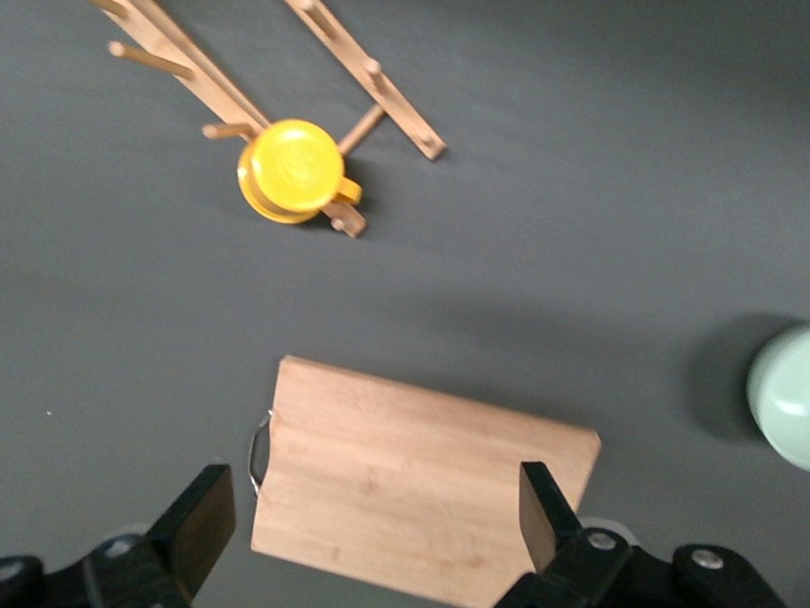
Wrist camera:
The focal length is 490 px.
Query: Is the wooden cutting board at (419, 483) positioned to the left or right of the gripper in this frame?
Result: right
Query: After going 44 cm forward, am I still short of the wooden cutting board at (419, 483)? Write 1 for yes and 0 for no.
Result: 0
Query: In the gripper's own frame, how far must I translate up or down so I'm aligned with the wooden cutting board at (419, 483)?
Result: down 15.0 cm
